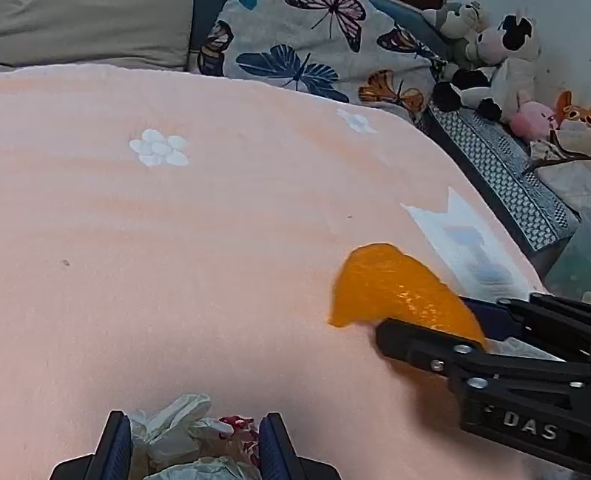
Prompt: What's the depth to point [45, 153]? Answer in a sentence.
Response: Relative to the camera, point [45, 153] sits at a depth of 25.6 centimetres.

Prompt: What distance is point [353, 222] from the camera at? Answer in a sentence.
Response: The estimated depth of point [353, 222] from the camera is 30.9 centimetres.

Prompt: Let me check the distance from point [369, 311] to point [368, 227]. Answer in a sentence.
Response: The estimated distance from point [368, 227] to point [369, 311] is 10.1 centimetres.

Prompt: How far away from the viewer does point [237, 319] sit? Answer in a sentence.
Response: Measured from the camera, point [237, 319] is 21.2 centimetres away.

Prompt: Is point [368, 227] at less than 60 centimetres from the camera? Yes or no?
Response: yes

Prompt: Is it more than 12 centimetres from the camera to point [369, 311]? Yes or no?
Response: yes

